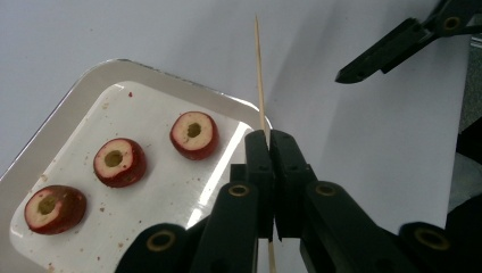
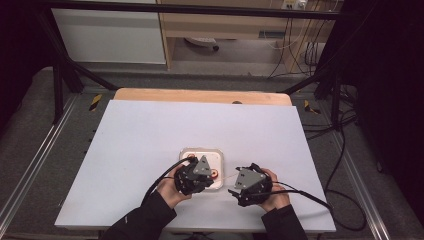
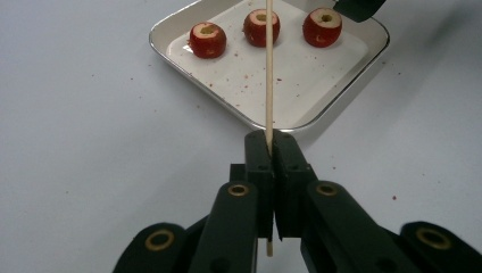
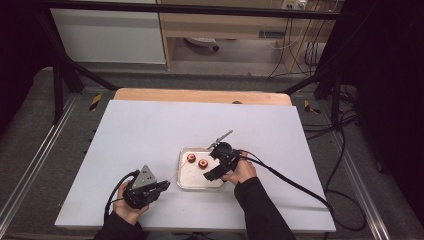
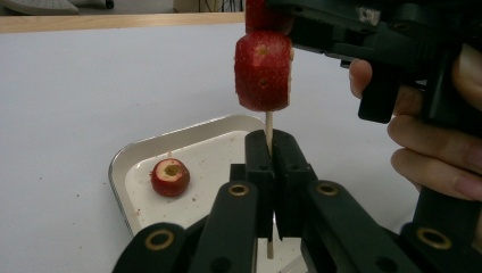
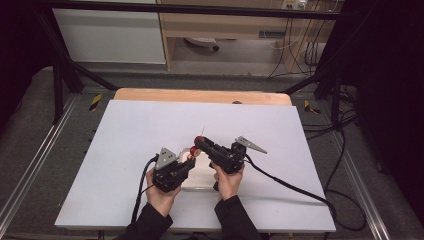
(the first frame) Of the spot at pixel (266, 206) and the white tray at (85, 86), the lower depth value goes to the spot at pixel (266, 206).
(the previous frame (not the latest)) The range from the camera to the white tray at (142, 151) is 8 inches.
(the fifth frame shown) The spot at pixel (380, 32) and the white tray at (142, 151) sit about 7 inches from each other.
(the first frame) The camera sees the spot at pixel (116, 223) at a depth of 6 inches.
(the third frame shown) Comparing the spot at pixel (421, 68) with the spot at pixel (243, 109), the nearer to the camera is the spot at pixel (243, 109).
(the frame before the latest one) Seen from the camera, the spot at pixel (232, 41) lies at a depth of 16 inches.
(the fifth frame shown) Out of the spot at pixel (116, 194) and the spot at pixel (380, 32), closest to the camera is the spot at pixel (380, 32).
